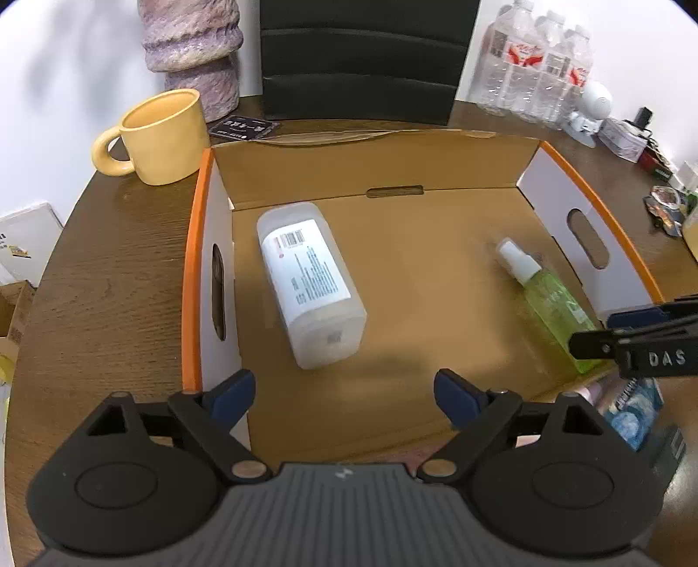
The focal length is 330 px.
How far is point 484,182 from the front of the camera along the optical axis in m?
0.314

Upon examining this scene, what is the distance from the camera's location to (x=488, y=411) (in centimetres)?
8.2

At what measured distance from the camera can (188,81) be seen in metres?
0.315

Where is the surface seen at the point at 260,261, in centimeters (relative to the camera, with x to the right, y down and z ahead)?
(-6.8, -2.5, 24.9)

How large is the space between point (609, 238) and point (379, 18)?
0.337 m

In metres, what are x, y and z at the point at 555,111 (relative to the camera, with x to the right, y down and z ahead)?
(0.400, -0.351, 0.460)

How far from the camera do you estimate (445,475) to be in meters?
0.057

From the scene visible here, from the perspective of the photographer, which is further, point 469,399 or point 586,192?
point 586,192

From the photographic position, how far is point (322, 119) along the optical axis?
1.267 ft

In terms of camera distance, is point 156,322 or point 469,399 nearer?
point 469,399

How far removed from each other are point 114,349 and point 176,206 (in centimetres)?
15.3

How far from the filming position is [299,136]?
239mm

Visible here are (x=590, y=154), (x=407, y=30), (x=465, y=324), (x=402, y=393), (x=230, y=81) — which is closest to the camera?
(x=402, y=393)

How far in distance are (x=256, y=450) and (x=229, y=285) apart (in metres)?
0.113

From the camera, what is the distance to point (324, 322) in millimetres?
159

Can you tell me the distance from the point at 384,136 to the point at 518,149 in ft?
0.506

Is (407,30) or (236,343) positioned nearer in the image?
(236,343)

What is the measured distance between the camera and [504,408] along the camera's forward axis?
83 millimetres

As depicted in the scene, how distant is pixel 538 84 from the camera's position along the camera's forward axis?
1.335 feet

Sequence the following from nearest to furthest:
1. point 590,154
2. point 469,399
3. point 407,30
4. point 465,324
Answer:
point 469,399 < point 465,324 < point 407,30 < point 590,154

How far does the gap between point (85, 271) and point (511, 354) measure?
14.91 inches

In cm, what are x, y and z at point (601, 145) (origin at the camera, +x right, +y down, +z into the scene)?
(55.3, -32.3, 49.2)

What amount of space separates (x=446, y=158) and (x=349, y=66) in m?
0.183
